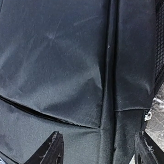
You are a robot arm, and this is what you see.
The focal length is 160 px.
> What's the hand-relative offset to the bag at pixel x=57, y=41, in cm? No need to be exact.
left: 5 centimetres, then up: 3 centimetres, then forward: 10 centimetres
